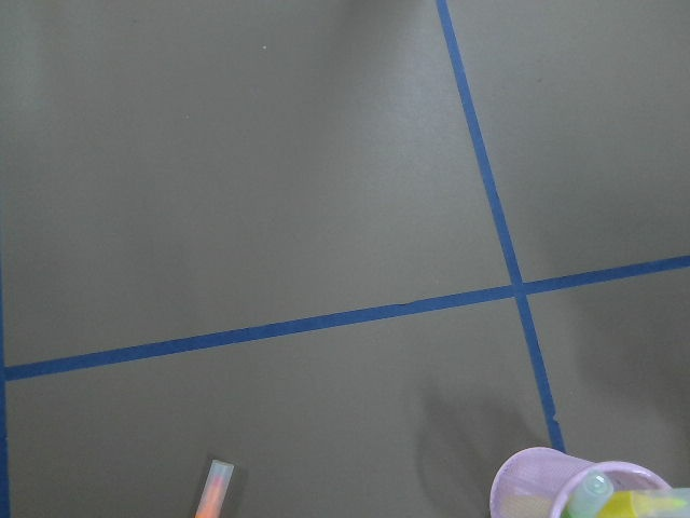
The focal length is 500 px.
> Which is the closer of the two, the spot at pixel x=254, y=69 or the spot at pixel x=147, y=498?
the spot at pixel x=147, y=498
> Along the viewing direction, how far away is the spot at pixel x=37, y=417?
about 35.6 centimeters
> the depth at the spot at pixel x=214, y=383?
about 37.3 centimeters
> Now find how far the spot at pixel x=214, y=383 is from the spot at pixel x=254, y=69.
about 26.6 centimeters
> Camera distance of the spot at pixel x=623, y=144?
about 45.3 centimeters
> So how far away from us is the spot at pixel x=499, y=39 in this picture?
about 46.5 centimeters
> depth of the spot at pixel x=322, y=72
about 44.0 centimeters
